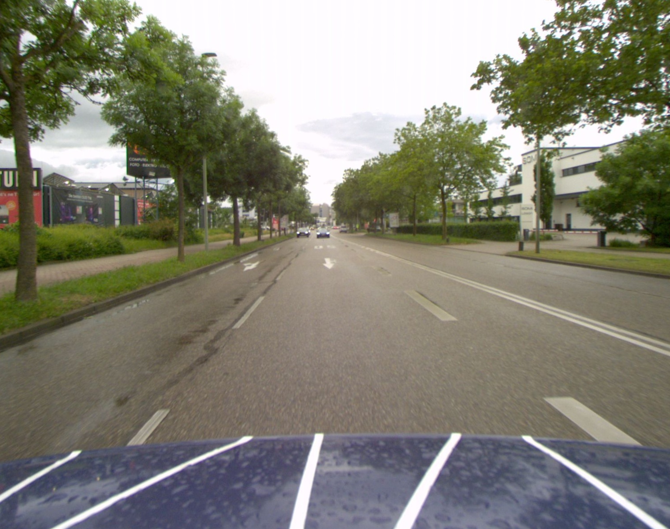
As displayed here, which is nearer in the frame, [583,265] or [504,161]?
[583,265]

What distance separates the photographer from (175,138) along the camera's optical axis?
14.5 meters

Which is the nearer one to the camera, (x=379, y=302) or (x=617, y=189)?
(x=379, y=302)

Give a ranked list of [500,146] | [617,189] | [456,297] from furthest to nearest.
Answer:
[500,146] > [617,189] > [456,297]

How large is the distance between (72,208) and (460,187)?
108 feet

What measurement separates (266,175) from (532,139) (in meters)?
14.6

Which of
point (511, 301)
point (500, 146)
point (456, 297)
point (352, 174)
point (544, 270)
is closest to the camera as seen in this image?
point (511, 301)

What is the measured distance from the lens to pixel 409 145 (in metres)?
35.3

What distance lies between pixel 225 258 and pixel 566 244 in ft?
79.6

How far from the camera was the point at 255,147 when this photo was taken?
25.4 meters

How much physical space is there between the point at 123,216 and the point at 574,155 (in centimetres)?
5245

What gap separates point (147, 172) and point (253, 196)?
34.9ft

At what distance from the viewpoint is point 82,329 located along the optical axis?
23.8ft

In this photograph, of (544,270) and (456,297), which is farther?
(544,270)

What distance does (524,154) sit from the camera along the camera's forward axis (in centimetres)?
5520

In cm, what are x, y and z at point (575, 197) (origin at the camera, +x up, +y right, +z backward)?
(805, 2848, -4889)

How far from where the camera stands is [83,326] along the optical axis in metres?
7.45

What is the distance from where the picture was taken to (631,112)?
34.5 ft

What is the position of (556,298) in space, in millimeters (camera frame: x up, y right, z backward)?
(-720, 4772, -9064)

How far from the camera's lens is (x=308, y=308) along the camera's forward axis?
27.9 ft

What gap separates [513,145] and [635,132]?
1434 cm

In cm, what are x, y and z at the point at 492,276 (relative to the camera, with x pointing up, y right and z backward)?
(-36, 482, -1277)

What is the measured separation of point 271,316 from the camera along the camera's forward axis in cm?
785
